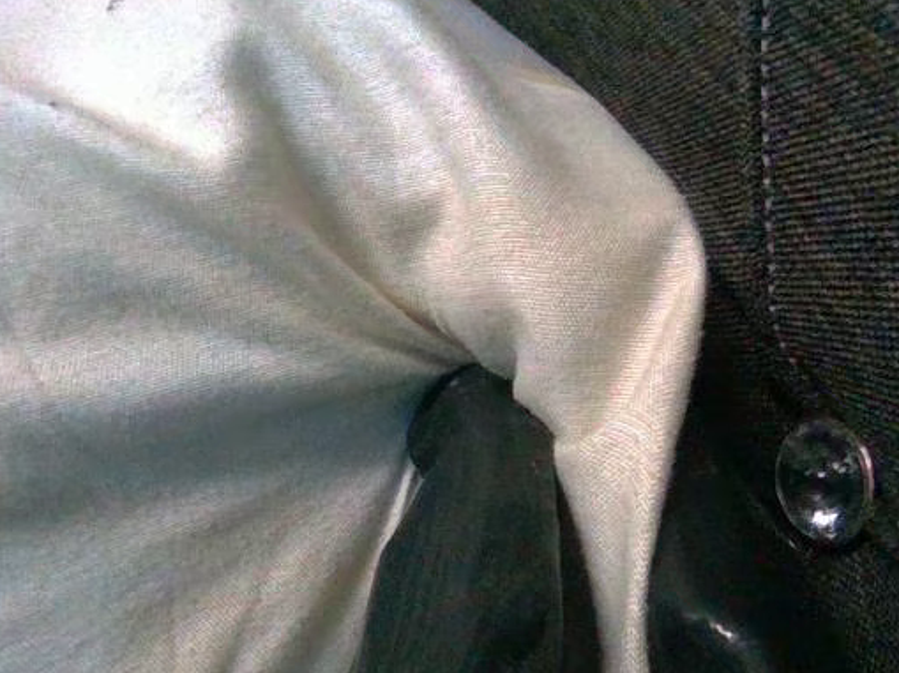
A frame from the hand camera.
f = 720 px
Prompt: Within the frame, could more equal-width items be lined up side by side to the right of the shiny button at 823,477 than to its left?
Response: no

Prompt: If the shiny button at 823,477 were pushed directly toward the centre of the photo, which way would it move in the image, right or left?
Response: left

